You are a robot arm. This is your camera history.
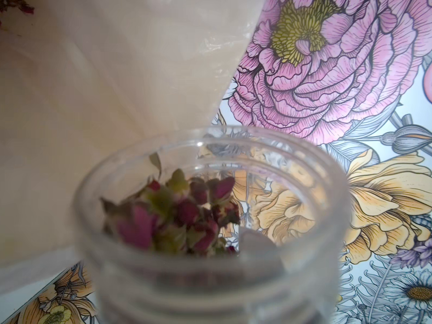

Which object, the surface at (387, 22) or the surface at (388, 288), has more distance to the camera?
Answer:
The surface at (388, 288) is farther.
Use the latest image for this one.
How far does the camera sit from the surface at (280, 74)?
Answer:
Maybe 342 mm.
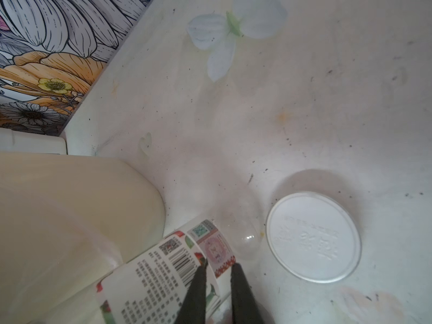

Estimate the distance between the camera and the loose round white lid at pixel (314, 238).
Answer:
It's about 141 mm away.
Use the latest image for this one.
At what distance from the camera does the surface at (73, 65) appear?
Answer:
Looks like 382 mm.
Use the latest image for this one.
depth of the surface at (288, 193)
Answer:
Roughly 161 mm.
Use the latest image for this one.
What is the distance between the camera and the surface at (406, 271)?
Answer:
About 116 mm.
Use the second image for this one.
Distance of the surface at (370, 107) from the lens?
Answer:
It's roughly 128 mm from the lens.
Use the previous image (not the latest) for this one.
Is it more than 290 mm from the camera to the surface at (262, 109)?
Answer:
Yes.
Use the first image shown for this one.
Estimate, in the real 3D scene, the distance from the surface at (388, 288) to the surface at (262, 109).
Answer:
I'd say 493 mm.
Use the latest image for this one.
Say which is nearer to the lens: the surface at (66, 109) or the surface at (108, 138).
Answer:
Pretty sure it's the surface at (108, 138).
